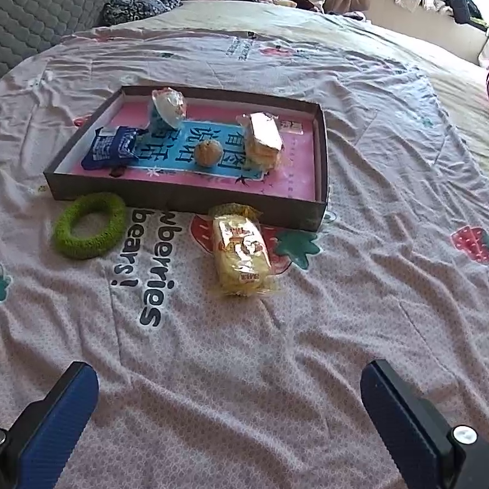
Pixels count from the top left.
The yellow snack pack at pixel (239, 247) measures 4.2 cm across.
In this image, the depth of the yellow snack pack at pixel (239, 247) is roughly 27.4 cm.
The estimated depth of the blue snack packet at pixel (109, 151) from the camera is 36.8 cm.
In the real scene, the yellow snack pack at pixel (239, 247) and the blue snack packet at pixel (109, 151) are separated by 21.4 cm, point to point.
